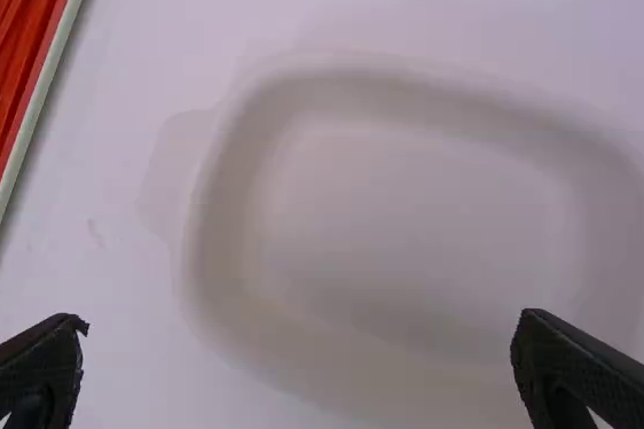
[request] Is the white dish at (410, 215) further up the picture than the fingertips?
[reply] Yes
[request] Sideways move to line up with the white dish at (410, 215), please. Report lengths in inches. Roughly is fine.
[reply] 2 inches right
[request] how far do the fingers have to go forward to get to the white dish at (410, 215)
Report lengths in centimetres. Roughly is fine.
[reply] Approximately 12 centimetres
